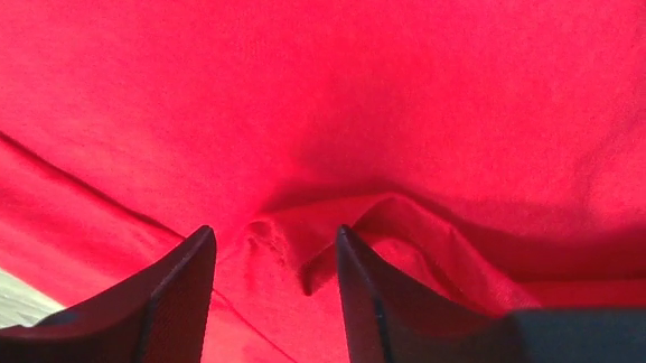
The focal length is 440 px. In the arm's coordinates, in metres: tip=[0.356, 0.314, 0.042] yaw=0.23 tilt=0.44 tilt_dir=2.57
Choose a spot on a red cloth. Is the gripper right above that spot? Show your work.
Red cloth: pixel (418, 76)
Spot straight below the gripper: (295, 194)
Gap right in the image ≈ 0.040 m
Gap up in the image ≈ 0.051 m
Image right, in the arm's axes = (cos(yaw), sin(yaw)) = (cos(0.23), sin(0.23)) = (0.974, 0.228)
Image up, in the arm's axes = (-sin(yaw), cos(yaw)) = (-0.228, 0.974)
Move = gap right × image right + gap up × image up = 0.040 × (0.974, 0.228) + 0.051 × (-0.228, 0.974) = (0.027, 0.059) m
Target = tip + move = (0.356, 0.314) + (0.027, 0.059) = (0.383, 0.373) m
Distance to move = √(0.027² + 0.059²) = 0.065 m
Lined up (within 0.02 m)? 0.065 ≥ 0.02, so no
